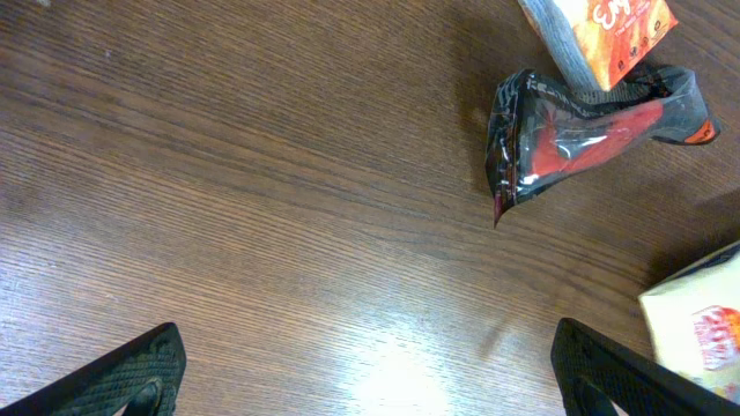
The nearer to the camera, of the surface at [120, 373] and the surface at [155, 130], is the surface at [120, 373].
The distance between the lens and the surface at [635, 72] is 21.1 cm.
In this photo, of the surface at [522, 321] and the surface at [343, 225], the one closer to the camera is the surface at [343, 225].
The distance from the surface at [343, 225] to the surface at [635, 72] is 18.7 cm.
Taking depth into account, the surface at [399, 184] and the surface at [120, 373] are 15.3 cm apart.
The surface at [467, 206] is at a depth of 21.5 cm.
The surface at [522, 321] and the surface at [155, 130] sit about 23.9 cm from each other.
